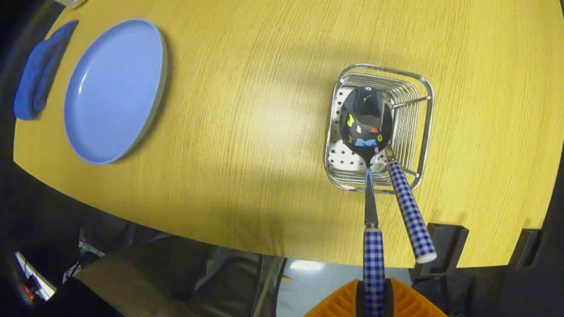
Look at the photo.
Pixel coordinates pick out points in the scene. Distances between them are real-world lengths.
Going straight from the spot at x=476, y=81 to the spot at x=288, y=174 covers 0.267m.
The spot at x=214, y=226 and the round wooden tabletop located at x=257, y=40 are 0.255m apart.
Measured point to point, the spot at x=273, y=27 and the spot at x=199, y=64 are 0.101m apart.
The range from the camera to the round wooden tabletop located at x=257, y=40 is 0.289m.
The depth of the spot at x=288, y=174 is 0.295m.
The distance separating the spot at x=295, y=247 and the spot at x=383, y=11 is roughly 0.347m.
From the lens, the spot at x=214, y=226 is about 0.313m away.
